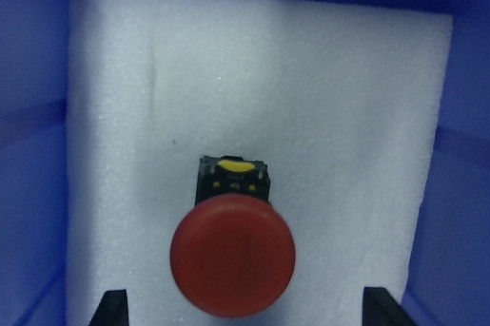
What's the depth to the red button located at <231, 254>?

about 13.1 centimetres

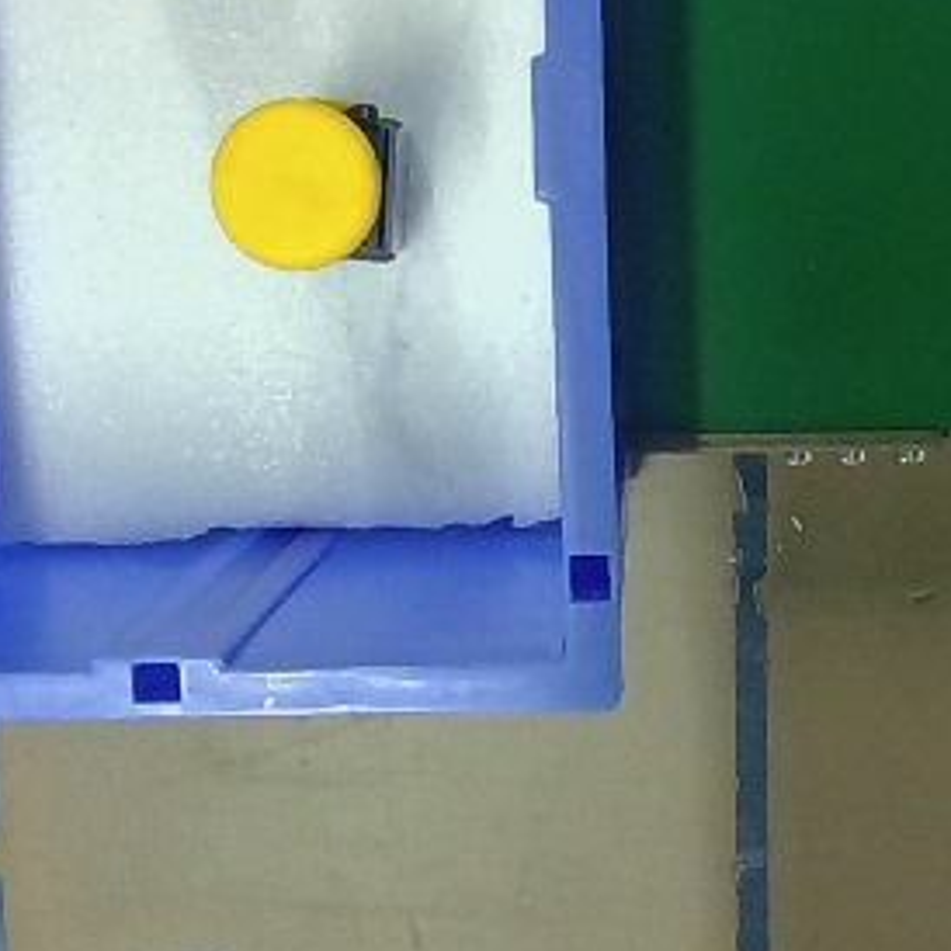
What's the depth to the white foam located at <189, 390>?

about 44.7 centimetres

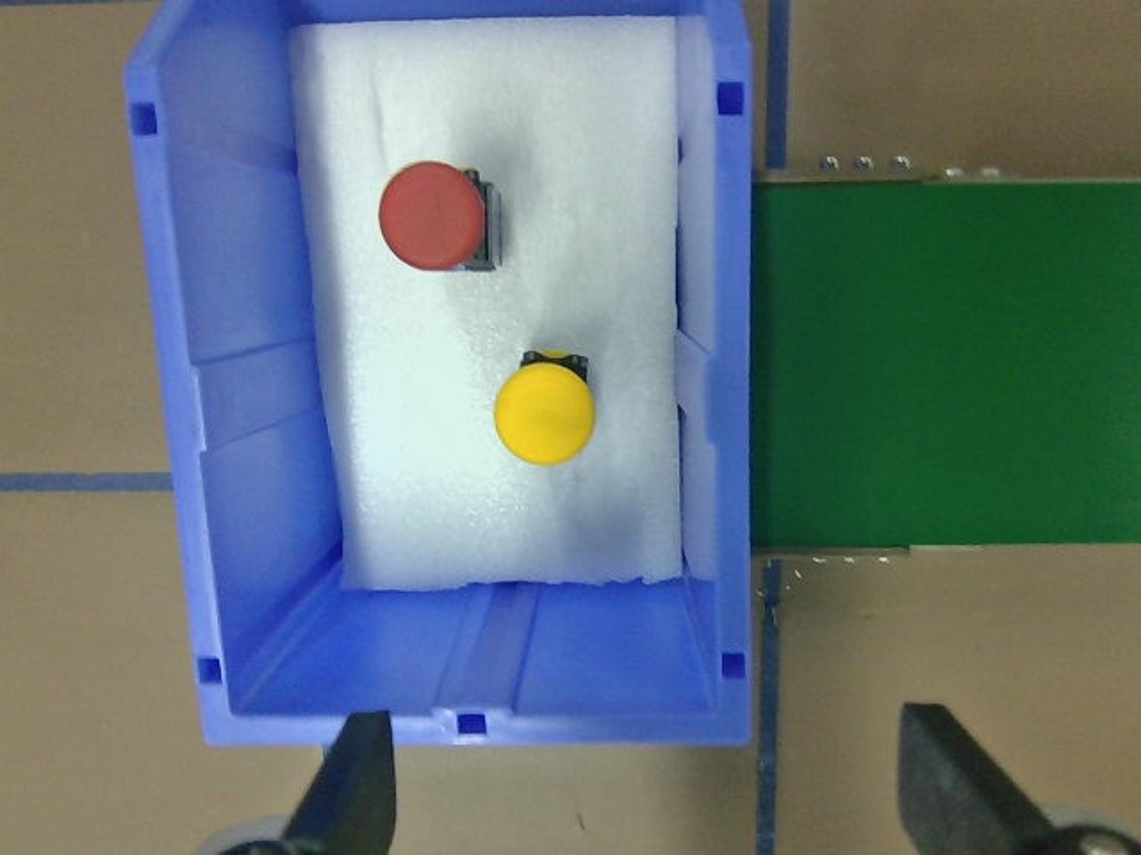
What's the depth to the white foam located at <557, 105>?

about 34.1 centimetres

